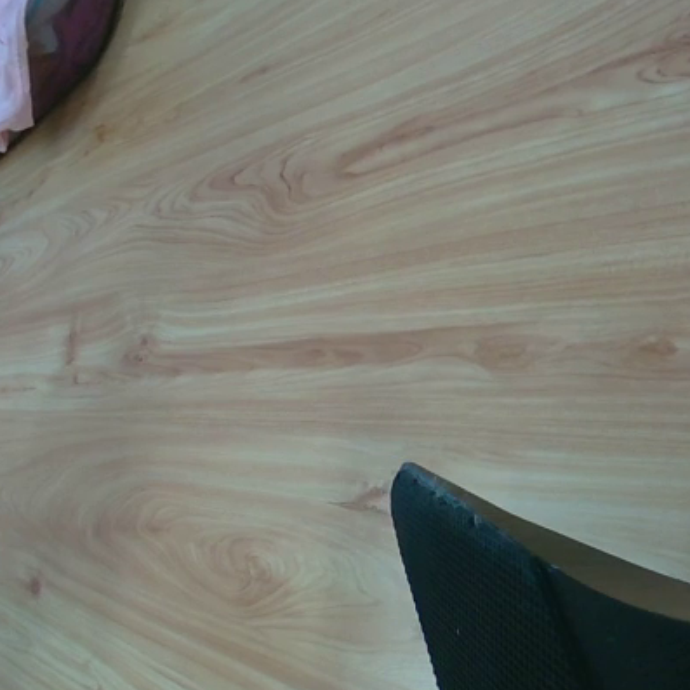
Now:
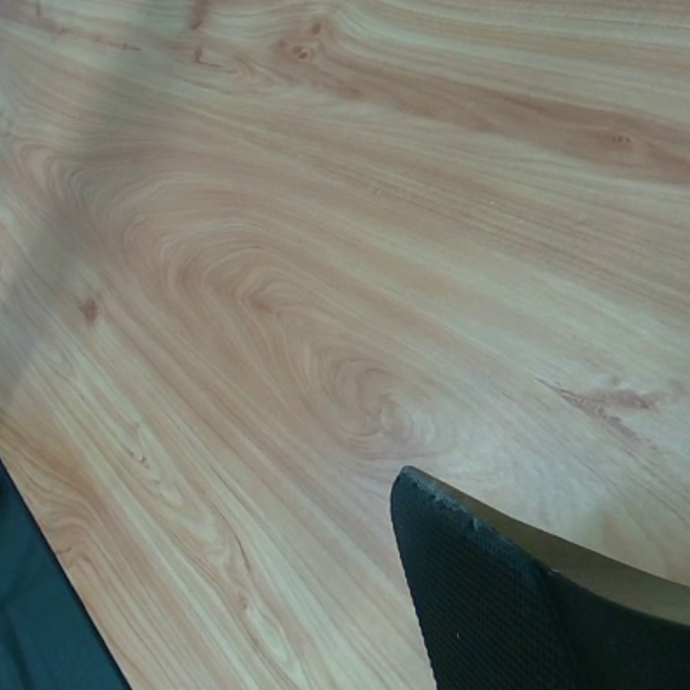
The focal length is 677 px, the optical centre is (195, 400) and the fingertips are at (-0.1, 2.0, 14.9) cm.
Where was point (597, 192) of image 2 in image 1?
[318, 382]
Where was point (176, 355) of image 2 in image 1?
[106, 591]
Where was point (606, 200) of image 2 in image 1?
[324, 385]
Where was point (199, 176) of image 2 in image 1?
[93, 456]
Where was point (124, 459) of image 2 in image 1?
out of view
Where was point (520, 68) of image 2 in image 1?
[258, 330]
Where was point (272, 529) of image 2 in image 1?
out of view
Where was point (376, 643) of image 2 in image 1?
out of view
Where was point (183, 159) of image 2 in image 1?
[79, 449]
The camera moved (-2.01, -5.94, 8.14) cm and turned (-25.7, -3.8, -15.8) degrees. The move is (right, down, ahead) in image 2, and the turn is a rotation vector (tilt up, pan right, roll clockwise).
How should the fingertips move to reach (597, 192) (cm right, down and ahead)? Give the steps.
Match in image 1: (318, 382)
Lens distortion: small
With the camera's turn undone = (318, 382) rotated by (25.7, 3.8, 15.8) degrees = (428, 101)
Disparity in x = 428 - 597 = -169 px
Pixels from centre = 428 - 195 = 233 px
Depth = (focal length × move right - pixels from centre × move ahead) / disparity = (677 × (-2.01) - 233 × 8.14) / (-169) = (-1360.77 - 1896.62) / (-169) = -3257.39 / (-169) = 19.3 cm
Right of the camera ≈ 11.6 cm
Down from the camera ≈ -6.0 cm
Offset = (right, down, depth) - fingertips = (11.6, -6.0, 19.3) - (-0.1, 2.0, 14.9) = (11.7, -8.0, 4.4) cm
Between the fingers? no
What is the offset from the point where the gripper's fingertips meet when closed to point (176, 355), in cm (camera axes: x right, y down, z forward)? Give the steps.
Match in image 1: (106, 591)
Lens distortion: small
With the camera's turn undone = (106, 591) rotated by (25.7, 3.8, 15.8) degrees = (147, 260)
Disparity in y = 260 - 355 = -95 px
Pixels from centre = 260 - 400 = -140 px
Depth = (focal length × move down - pixels from centre × move ahead) / disparity = (677 × (-5.94) - (-140) × 8.14) / (-95) = (-4021.38 - (-1139.6)) / (-95) = -2881.78 / (-95) = 30.3 cm
Right of the camera = (x - centre x) × depth / focal length = (176 - 195) × 30.3 / 677 = -0.9 cm
Down from the camera = (y - centre y) × depth / focal length = (355 - 400) × 30.3 / 677 = -2.0 cm
Offset = (right, down, depth) - fingertips = (-0.9, -2.0, 30.3) - (-0.1, 2.0, 14.9) = (-0.8, -4.0, 15.4) cm
Between the fingers? no
